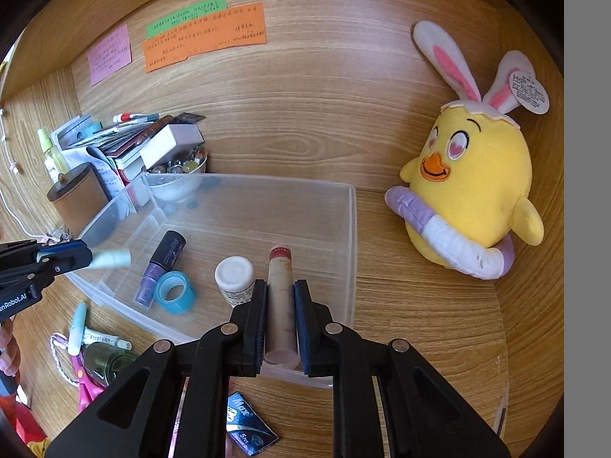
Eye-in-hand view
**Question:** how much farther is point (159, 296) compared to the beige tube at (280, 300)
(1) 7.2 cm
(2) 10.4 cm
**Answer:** 1

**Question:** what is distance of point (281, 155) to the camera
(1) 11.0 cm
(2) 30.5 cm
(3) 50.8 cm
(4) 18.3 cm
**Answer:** 2

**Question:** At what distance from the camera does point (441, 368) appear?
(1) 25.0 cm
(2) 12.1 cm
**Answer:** 2

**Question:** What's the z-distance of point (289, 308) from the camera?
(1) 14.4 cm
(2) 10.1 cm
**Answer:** 2

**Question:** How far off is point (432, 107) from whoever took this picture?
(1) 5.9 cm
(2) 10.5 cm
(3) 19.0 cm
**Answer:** 3

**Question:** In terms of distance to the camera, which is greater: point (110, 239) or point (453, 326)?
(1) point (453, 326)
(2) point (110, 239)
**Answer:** 2

